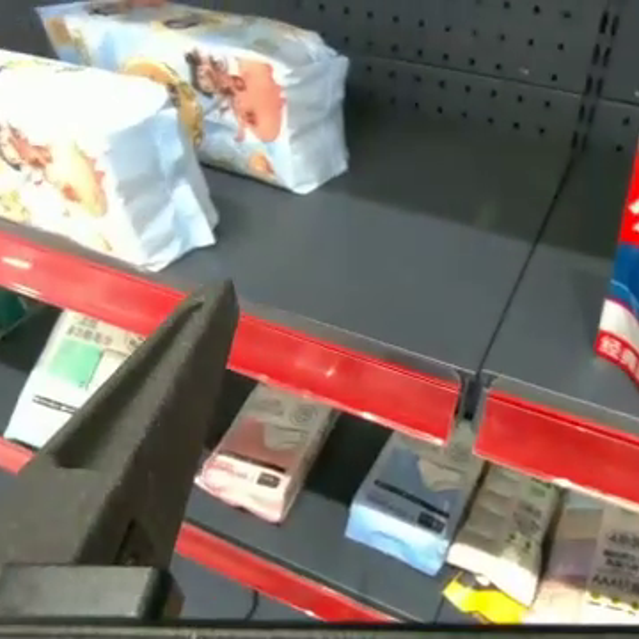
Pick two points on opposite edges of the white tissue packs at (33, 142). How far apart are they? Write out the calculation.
Physical size ~ 11.1 cm
Edge pixels: (7, 218), (62, 62)
Size in pixels = sqrt((62 - 7)**2 + (218 - 62)**2) = 165 px
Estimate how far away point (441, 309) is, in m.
0.368
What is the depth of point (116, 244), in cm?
37.1
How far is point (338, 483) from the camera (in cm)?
73.7
